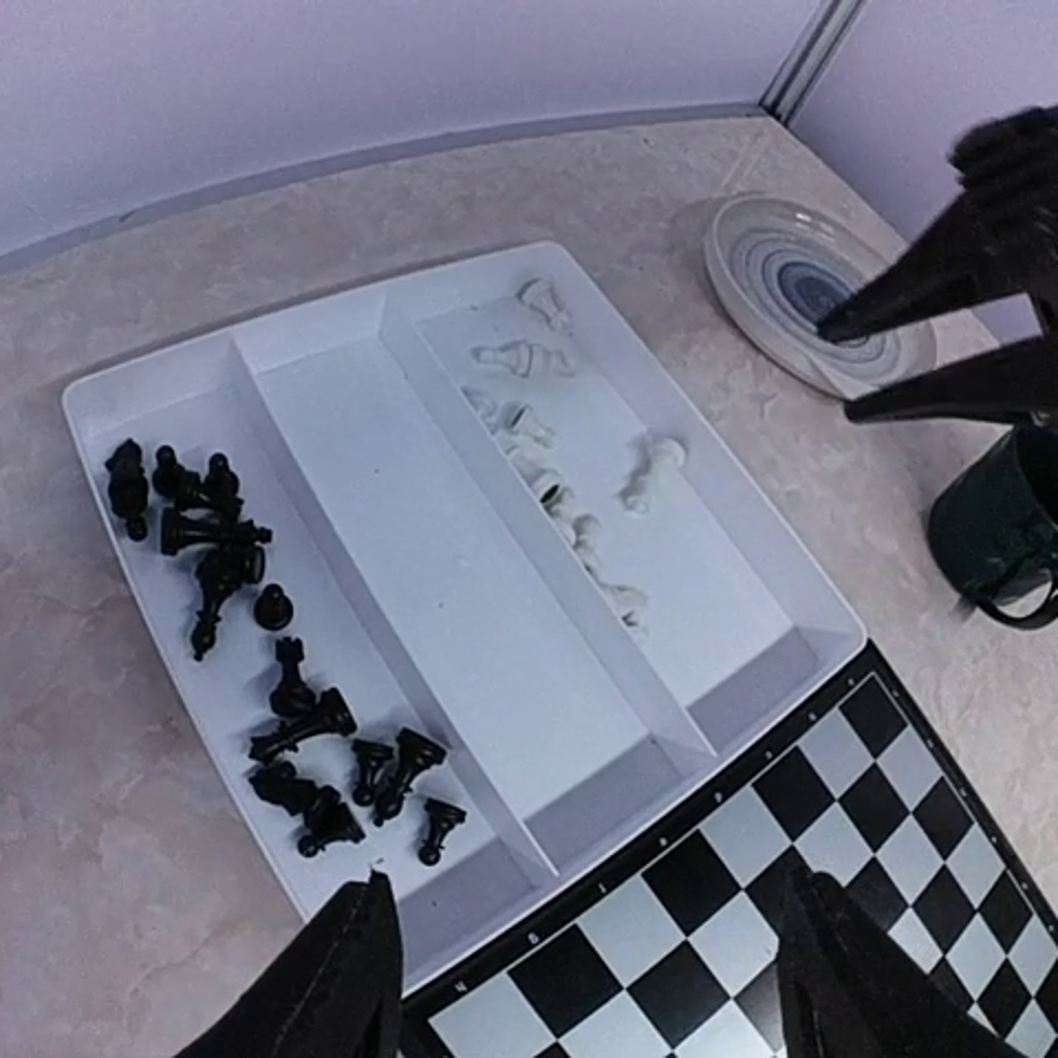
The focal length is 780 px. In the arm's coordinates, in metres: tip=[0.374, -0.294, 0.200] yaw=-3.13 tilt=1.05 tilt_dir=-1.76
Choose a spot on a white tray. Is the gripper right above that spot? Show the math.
White tray: at (450, 611)
Going straight down, the gripper lands at: (415, 944)
Error right in the picture ~ 0.007 m
Error up in the picture ~ 0.134 m
Picture right, in the arm's axes = (cos(yaw), sin(yaw)) = (cos(-3.13), sin(-3.13)) = (-1.000, -0.012)
Picture up, in the arm's axes = (-sin(yaw), cos(yaw)) = (0.012, -1.000)
Move = error right * picture right + error up * picture up = 0.007 * (-1.000, -0.012) + 0.134 * (0.012, -1.000) = (-0.005, -0.134) m
Goal = tip + move = (0.374, -0.294) + (-0.005, -0.134) = (0.369, -0.428) m
Length of the move = sqrt((-0.005)**2 + (-0.134)**2) = 0.134 m
Lined up (within 0.02 m)? 0.134 >= 0.02, so no
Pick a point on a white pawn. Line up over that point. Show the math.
White pawn: at (666, 461)
Going straight down, the gripper lands at: (415, 944)
Error right in the picture ~ 0.105 m
Error up in the picture ~ 0.224 m
Picture right, in the arm's axes = (cos(yaw), sin(yaw)) = (cos(-3.13), sin(-3.13)) = (-1.000, -0.012)
Picture up, in the arm's axes = (-sin(yaw), cos(yaw)) = (0.012, -1.000)
Move = error right * picture right + error up * picture up = 0.105 * (-1.000, -0.012) + 0.224 * (0.012, -1.000) = (-0.102, -0.225) m
Goal = tip + move = (0.374, -0.294) + (-0.102, -0.225) = (0.272, -0.519) m
Length of the move = sqrt((-0.102)**2 + (-0.225)**2) = 0.247 m
Lined up before the move (within 0.02 m)? 0.247 >= 0.02, so no
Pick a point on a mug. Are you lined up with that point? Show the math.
Mug: at (1023, 516)
Going straight down, the gripper lands at: (415, 944)
Error right in the picture ~ 0.292 m
Error up in the picture ~ 0.194 m
Picture right, in the arm's axes = (cos(yaw), sin(yaw)) = (cos(-3.13), sin(-3.13)) = (-1.000, -0.012)
Picture up, in the arm's axes = (-sin(yaw), cos(yaw)) = (0.012, -1.000)
Move = error right * picture right + error up * picture up = 0.292 * (-1.000, -0.012) + 0.194 * (0.012, -1.000) = (-0.290, -0.198) m
Goal = tip + move = (0.374, -0.294) + (-0.290, -0.198) = (0.084, -0.492) m
Length of the move = sqrt((-0.290)**2 + (-0.198)**2) = 0.351 m
Lined up (within 0.02 m)? 0.351 >= 0.02, so no
